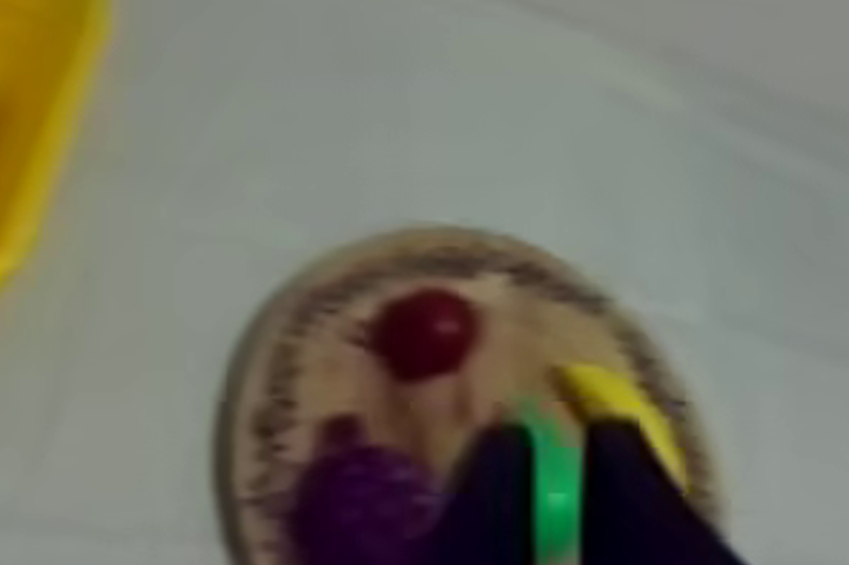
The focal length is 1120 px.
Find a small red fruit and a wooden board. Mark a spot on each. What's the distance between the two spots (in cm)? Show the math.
Small red fruit: pixel (423, 336), depth ~ 60.7 cm
Wooden board: pixel (311, 377), depth ~ 58.9 cm
Gap in the image plane ~ 6.3 cm
Depth gap = 60.7 - 58.9 = 1.8 cm
Distance = sqrt(gap in the image plane**2 + depth gap**2) = sqrt(6.3**2 + 1.8**2) = 6.6 cm
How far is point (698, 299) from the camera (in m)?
0.815
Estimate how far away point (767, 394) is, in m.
0.807
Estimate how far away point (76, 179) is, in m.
0.571
